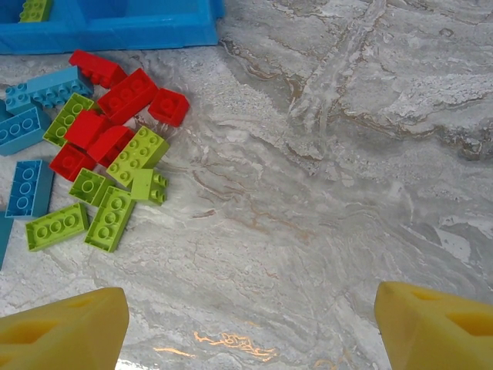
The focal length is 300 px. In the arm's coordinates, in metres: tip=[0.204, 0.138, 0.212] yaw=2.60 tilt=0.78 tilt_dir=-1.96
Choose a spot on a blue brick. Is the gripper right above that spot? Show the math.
Blue brick: pixel (21, 131)
Where the gripper would land: (282, 290)
Error right in the picture ≈ -0.288 m
Error up in the picture ≈ 0.178 m
Picture right, in the arm's axes = (cos(yaw), sin(yaw)) = (cos(2.60), sin(2.60)) = (-0.857, 0.516)
Picture up, in the arm's axes = (-sin(yaw), cos(yaw)) = (-0.516, -0.857)
Move = error right × picture right + error up × picture up = -0.288 × (-0.857, 0.516) + 0.178 × (-0.516, -0.857) = (0.155, -0.301) m
New position = tip + move = (0.204, 0.138) + (0.155, -0.301) = (0.359, -0.163) m
Distance to move = √(0.155² + (-0.301)²) = 0.339 m
Lined up (within 0.02 m)? 0.339 ≥ 0.02, so no
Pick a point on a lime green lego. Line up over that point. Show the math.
Lime green lego: pixel (60, 225)
Where the gripper would land: (282, 290)
Error right in the picture ≈ -0.228 m
Error up in the picture ≈ 0.068 m
Picture right, in the arm's axes = (cos(yaw), sin(yaw)) = (cos(2.60), sin(2.60)) = (-0.857, 0.516)
Picture up, in the arm's axes = (-sin(yaw), cos(yaw)) = (-0.516, -0.857)
Move = error right × picture right + error up × picture up = -0.228 × (-0.857, 0.516) + 0.068 × (-0.516, -0.857) = (0.160, -0.176) m
New position = tip + move = (0.204, 0.138) + (0.160, -0.176) = (0.364, -0.038) m
Distance to move = √(0.160² + (-0.176)²) = 0.238 m
Lined up before moving (within 0.02 m)? 0.238 ≥ 0.02, so no
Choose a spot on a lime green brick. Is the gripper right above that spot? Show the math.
Lime green brick: pixel (117, 206)
Where the gripper would land: (282, 290)
Error right in the picture ≈ -0.168 m
Error up in the picture ≈ 0.088 m
Picture right, in the arm's axes = (cos(yaw), sin(yaw)) = (cos(2.60), sin(2.60)) = (-0.857, 0.516)
Picture up, in the arm's axes = (-sin(yaw), cos(yaw)) = (-0.516, -0.857)
Move = error right × picture right + error up × picture up = -0.168 × (-0.857, 0.516) + 0.088 × (-0.516, -0.857) = (0.099, -0.162) m
New position = tip + move = (0.204, 0.138) + (0.099, -0.162) = (0.303, -0.024) m
Distance to move = √(0.099² + (-0.162)²) = 0.190 m
Lined up (within 0.02 m)? 0.190 ≥ 0.02, so no
